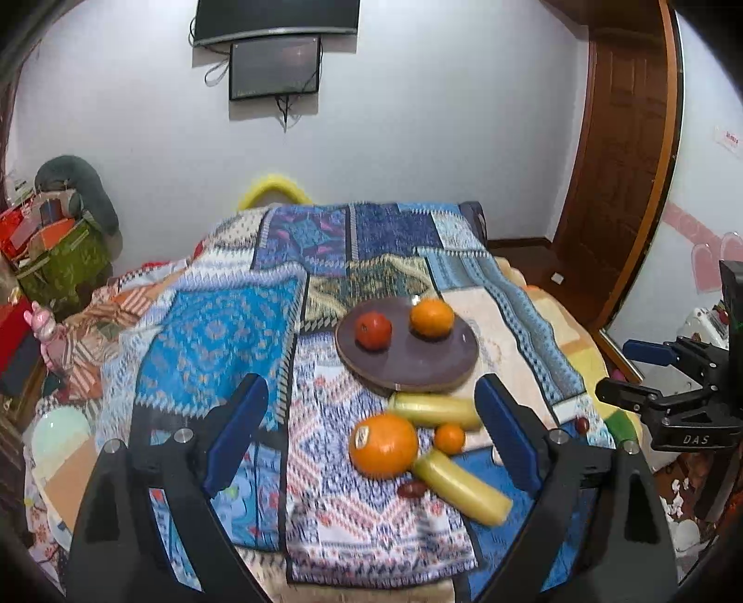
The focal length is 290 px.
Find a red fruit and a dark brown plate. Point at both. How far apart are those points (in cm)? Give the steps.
Red fruit: pixel (372, 325), depth ≈ 35.5 cm
Dark brown plate: pixel (413, 363), depth ≈ 35.9 cm
Gap across the image ≈ 7.3 cm
Depth gap = 35.9 - 35.5 = 0.4 cm
Total distance = sqrt(gap across the image^2 + depth gap^2) = sqrt(7.3^2 + 0.4^2) = 7.3 cm
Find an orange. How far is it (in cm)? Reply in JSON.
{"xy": [383, 445], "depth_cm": 22.8}
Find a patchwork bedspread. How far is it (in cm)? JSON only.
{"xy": [261, 302], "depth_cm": 42.7}
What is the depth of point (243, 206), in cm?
123.2
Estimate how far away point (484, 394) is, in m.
0.103
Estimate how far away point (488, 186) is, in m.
1.619
